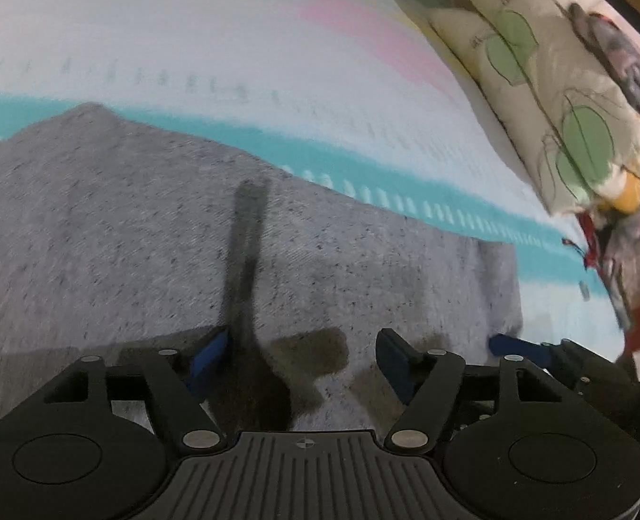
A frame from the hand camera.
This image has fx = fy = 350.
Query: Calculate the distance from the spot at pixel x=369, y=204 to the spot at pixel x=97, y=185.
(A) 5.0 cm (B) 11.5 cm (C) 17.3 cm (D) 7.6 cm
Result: (C) 17.3 cm
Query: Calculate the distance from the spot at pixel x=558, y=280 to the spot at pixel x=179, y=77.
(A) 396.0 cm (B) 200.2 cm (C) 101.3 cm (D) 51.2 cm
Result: (D) 51.2 cm
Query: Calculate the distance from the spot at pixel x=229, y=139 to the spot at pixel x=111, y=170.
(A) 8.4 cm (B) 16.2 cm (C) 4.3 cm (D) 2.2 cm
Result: (A) 8.4 cm
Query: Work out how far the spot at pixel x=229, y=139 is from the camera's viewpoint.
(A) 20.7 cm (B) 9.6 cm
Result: (A) 20.7 cm
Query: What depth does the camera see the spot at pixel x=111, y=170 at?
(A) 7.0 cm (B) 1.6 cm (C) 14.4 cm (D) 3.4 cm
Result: (C) 14.4 cm
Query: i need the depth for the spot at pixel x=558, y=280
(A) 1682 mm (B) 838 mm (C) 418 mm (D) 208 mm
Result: (C) 418 mm
